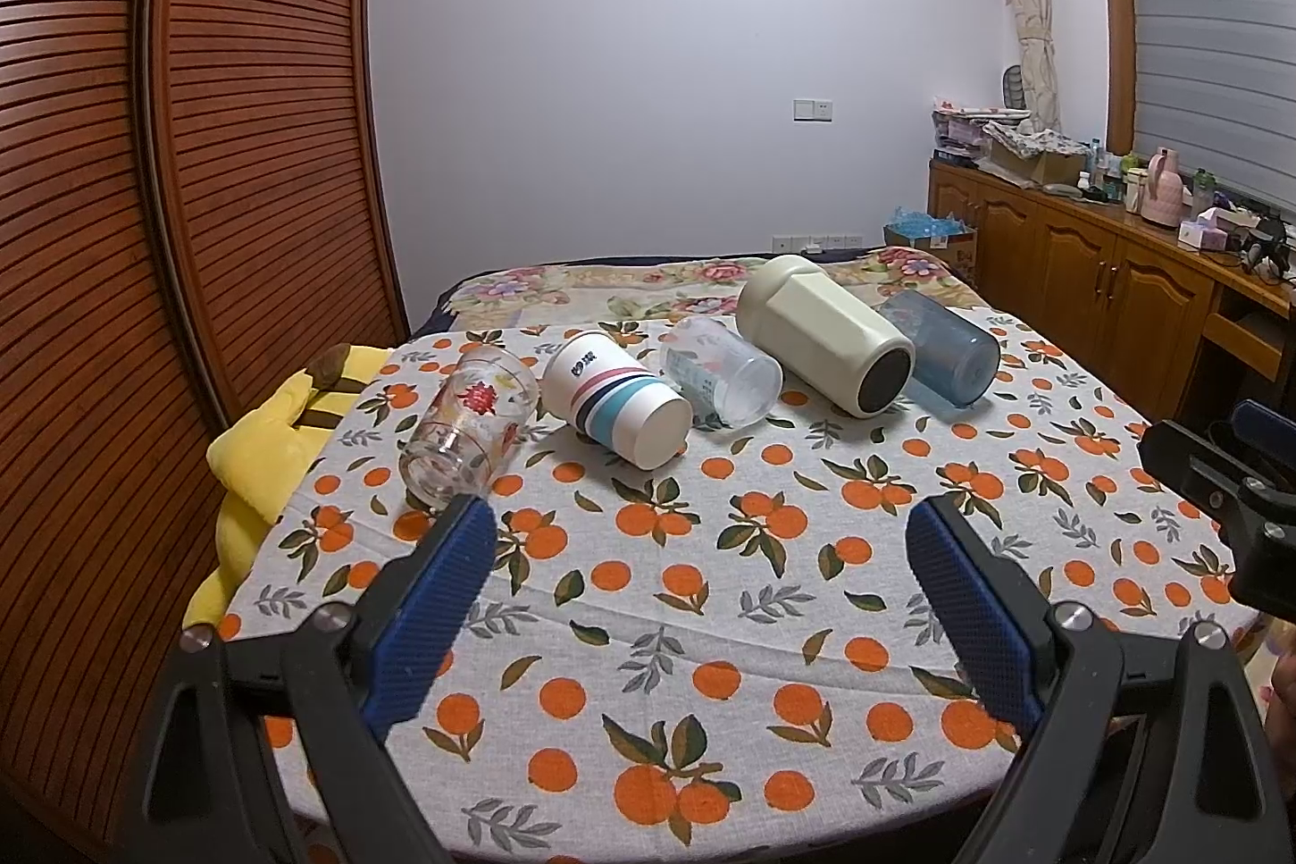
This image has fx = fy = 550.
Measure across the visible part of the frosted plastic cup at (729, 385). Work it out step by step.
Real span ≈ 9.5 cm
Edges: (663, 341), (768, 411)
Apparent span = √((768 − 663)² + (411 − 341)²) = 126 px
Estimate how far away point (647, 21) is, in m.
1.908
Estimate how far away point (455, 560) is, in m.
0.092
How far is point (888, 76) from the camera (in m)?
2.111
